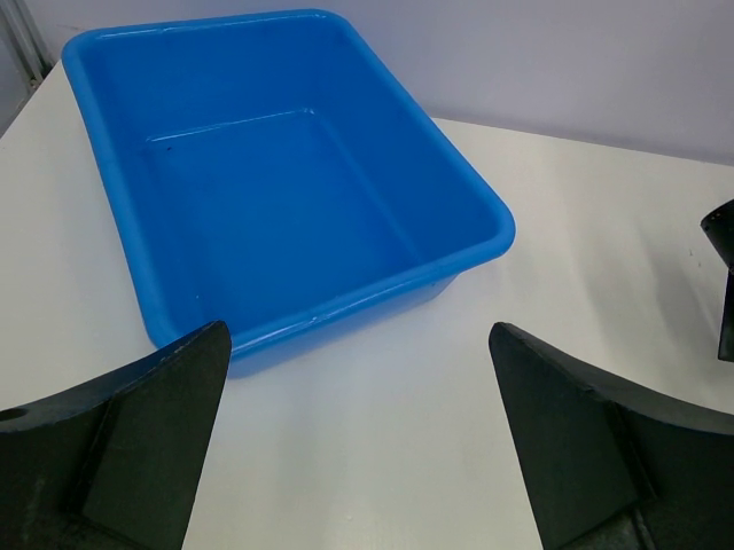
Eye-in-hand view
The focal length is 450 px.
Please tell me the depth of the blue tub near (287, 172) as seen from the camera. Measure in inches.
21.6 inches
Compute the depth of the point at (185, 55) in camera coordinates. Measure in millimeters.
487 millimeters
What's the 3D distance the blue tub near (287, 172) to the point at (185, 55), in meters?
0.166 meters
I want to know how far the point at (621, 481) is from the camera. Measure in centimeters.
7.6 centimeters
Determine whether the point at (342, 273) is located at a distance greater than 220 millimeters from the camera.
yes
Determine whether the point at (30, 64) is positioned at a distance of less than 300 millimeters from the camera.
no
